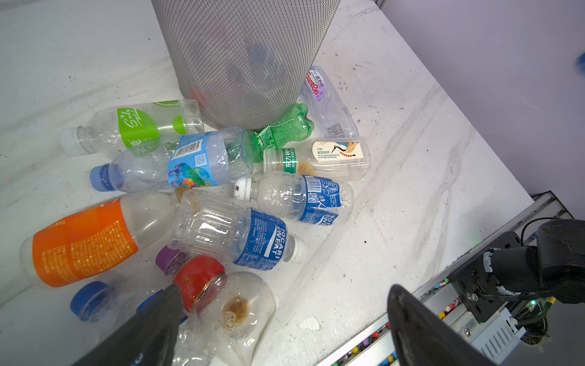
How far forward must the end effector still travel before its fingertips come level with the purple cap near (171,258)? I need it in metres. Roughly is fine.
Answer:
0.11
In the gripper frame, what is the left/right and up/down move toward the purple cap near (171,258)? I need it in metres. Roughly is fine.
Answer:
left: 0.13, then down: 0.09
